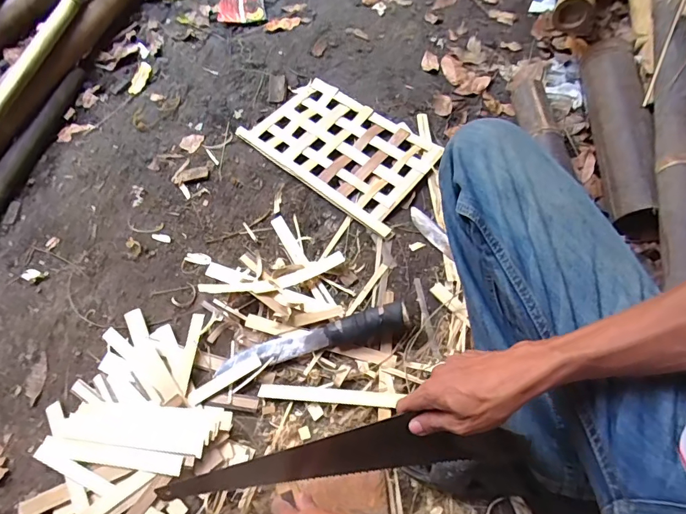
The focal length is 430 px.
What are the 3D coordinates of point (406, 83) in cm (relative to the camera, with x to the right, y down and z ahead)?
(14.4, -39.4, 98.0)

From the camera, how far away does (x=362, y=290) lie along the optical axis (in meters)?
0.724

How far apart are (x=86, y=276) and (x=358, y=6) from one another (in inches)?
35.70

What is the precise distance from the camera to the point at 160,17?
1101mm

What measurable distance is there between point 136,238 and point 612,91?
3.077ft

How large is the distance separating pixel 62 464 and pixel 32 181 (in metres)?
0.565

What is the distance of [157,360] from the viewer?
682 millimetres

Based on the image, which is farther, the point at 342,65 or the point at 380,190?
the point at 342,65

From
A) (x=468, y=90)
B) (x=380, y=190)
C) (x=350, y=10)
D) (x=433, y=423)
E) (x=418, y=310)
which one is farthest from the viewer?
(x=350, y=10)

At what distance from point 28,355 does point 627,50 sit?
1.232 m

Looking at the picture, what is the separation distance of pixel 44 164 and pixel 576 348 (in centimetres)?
101.2

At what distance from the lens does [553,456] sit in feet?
1.597

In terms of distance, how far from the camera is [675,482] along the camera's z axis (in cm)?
34.2

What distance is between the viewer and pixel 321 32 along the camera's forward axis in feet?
3.527

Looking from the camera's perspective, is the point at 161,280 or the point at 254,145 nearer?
the point at 161,280

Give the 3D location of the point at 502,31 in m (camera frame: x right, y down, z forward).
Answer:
(0.378, -0.536, 1.025)

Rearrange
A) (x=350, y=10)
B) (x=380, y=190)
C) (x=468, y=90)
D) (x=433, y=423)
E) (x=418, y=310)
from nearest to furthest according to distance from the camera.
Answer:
(x=433, y=423) < (x=418, y=310) < (x=380, y=190) < (x=468, y=90) < (x=350, y=10)

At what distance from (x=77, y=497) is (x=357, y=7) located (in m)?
1.168

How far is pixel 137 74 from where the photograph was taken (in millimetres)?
1009

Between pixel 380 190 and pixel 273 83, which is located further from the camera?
pixel 273 83

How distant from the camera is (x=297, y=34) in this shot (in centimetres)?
106.4

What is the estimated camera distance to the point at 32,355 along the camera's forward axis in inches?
28.01

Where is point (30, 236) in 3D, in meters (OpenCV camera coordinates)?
(-0.587, -0.038, 0.813)
